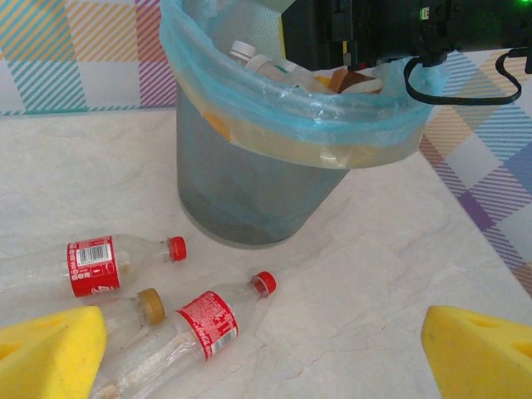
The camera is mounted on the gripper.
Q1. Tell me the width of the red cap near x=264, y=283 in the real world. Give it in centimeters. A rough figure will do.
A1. 3 cm

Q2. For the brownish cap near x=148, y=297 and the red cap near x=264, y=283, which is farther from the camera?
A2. The red cap

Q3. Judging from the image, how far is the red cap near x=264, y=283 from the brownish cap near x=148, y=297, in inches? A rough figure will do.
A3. 6 in

